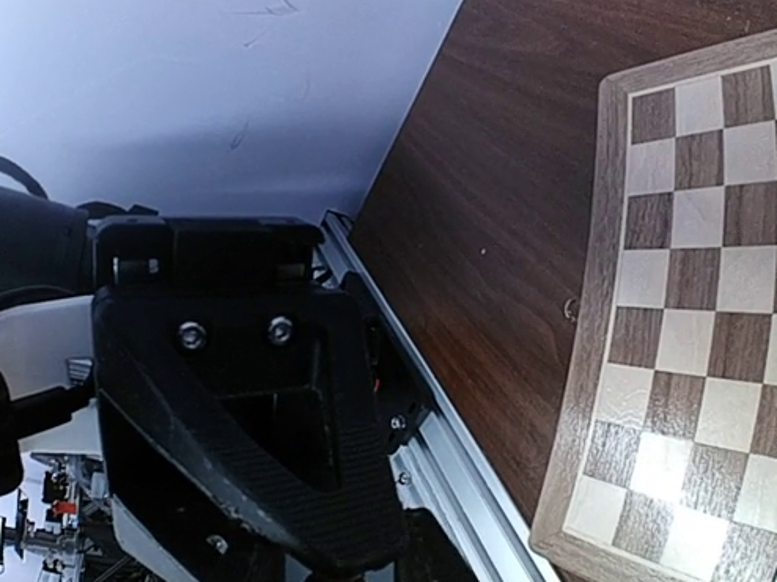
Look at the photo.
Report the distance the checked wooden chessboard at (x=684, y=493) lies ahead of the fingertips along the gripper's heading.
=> About 0.07 m
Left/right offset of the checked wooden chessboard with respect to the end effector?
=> 0.16 m to the right
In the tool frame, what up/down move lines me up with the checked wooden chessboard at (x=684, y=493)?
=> 0.09 m down
